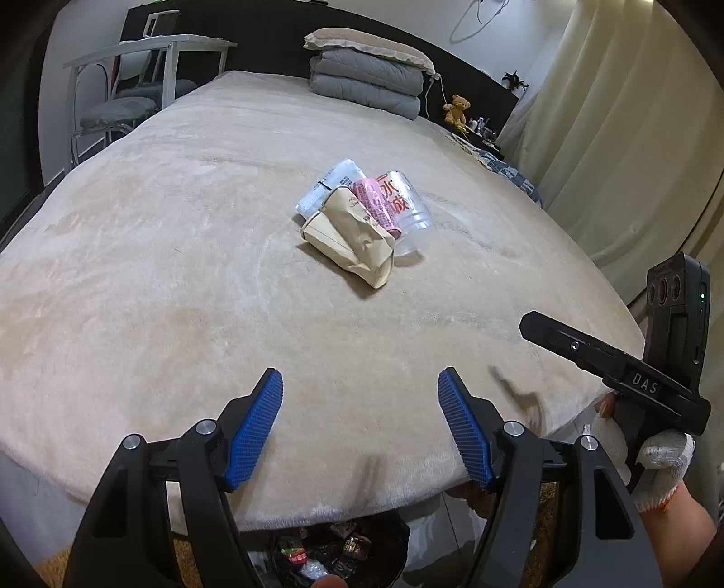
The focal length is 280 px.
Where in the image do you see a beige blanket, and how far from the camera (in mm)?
[181,272], 190 mm

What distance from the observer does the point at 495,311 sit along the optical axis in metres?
0.316

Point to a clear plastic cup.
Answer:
[410, 204]

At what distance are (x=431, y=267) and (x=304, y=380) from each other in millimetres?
207

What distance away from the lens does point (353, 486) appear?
15.3cm

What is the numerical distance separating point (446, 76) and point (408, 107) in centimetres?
73.9

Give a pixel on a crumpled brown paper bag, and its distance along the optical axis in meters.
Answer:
(351,238), 0.243 meters

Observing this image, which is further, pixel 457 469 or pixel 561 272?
pixel 561 272

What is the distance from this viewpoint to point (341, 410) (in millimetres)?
176

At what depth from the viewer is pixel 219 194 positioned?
0.260 m

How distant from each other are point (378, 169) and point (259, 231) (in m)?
0.297

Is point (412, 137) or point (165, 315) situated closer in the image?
point (165, 315)

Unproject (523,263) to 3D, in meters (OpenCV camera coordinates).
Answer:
(0.275, -0.068, 0.423)

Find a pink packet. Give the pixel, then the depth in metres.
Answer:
[377,206], 0.247 metres

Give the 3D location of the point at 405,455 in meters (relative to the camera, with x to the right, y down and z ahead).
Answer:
(0.029, 0.108, 0.176)

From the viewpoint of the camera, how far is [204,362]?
0.518 ft

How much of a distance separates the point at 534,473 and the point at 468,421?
0.106 feet

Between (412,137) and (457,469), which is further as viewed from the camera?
(412,137)

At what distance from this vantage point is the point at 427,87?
1529 mm

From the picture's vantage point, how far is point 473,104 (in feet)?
5.476

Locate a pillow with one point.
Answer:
(367,68)

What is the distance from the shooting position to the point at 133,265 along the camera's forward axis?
17.2 centimetres

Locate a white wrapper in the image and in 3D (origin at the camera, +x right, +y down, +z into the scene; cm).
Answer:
[328,186], at (-3.5, -11.9, 26.6)
